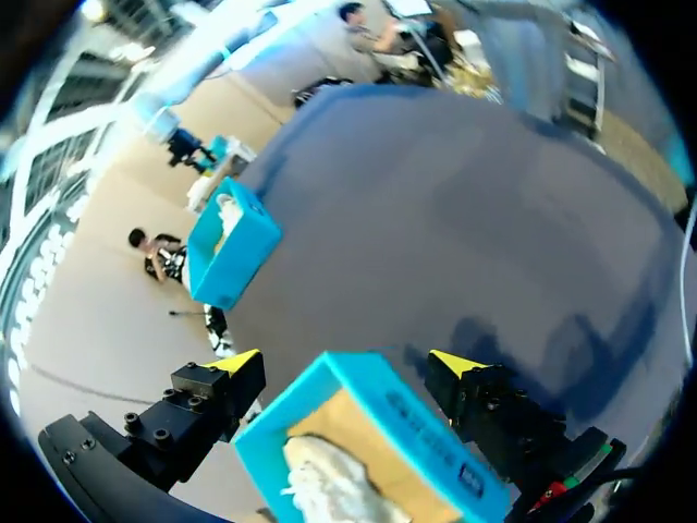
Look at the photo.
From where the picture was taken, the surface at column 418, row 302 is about 36 centimetres away.
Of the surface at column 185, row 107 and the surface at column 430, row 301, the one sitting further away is the surface at column 185, row 107.
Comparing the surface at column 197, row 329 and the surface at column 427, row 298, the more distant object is the surface at column 197, row 329.
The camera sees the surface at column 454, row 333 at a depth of 31 centimetres.
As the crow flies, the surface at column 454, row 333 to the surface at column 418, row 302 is 8 centimetres.
